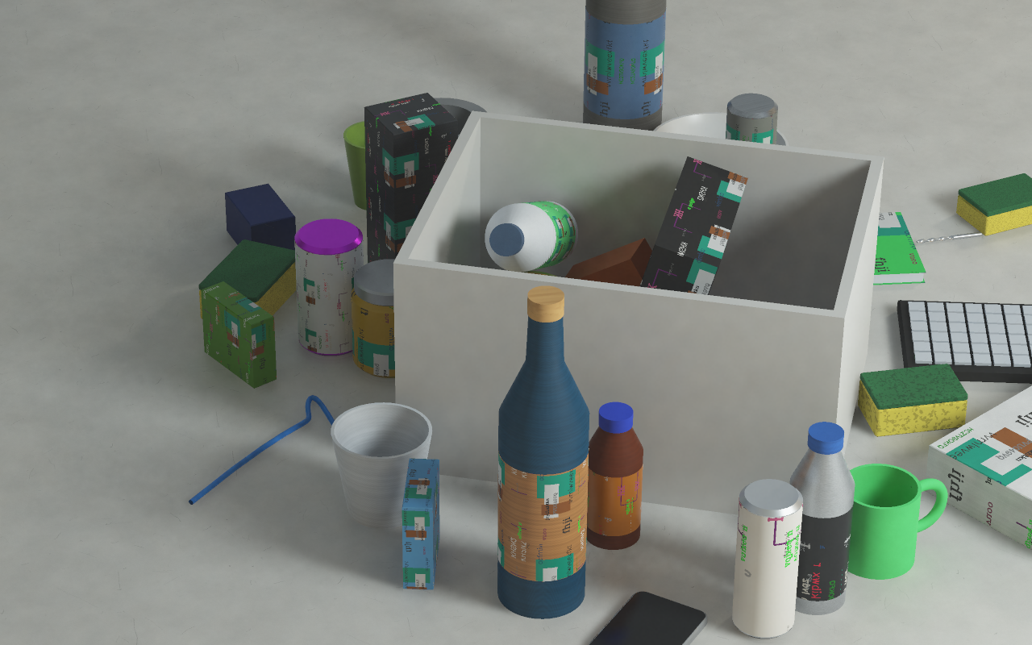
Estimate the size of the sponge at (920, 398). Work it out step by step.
Real span ≈ 10.2 cm
Edges: (859, 405), (967, 394)
Apparent span = √((967 - 859)² + (405 - 394)²) = 109 px
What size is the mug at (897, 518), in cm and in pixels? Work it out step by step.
Real span ≈ 9.6 cm
Edges: (896, 576), (898, 466)
Apparent span = √((898 - 896)² + (576 - 466)²) = 110 px
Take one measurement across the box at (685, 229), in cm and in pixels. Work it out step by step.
Real span ≈ 6.0 cm
Edges: (663, 221), (725, 243)
Apparent span = √((725 - 663)² + (243 - 221)²) = 66 px
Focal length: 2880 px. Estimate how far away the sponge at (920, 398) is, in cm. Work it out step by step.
Distance from the camera = focal length · real span / apparent span = 2880 · 10.2 / 109 = 269.5 cm
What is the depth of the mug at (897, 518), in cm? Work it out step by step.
Distance from the camera = focal length · real span / apparent span = 2880 · 9.6 / 110 = 251.3 cm
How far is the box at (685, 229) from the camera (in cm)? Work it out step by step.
Distance from the camera = focal length · real span / apparent span = 2880 · 6.0 / 66 = 261.8 cm
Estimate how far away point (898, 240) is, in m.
2.996
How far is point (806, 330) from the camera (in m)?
2.482
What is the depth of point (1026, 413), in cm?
264.9
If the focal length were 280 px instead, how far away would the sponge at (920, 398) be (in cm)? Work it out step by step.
Distance from the camera = focal length · real span / apparent span = 280 · 10.2 / 109 = 26.2 cm
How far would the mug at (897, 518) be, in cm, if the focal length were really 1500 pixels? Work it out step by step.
Distance from the camera = focal length · real span / apparent span = 1500 · 9.6 / 110 = 130.9 cm
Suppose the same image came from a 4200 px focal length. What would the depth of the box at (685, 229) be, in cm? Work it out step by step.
Distance from the camera = focal length · real span / apparent span = 4200 · 6.0 / 66 = 381.8 cm
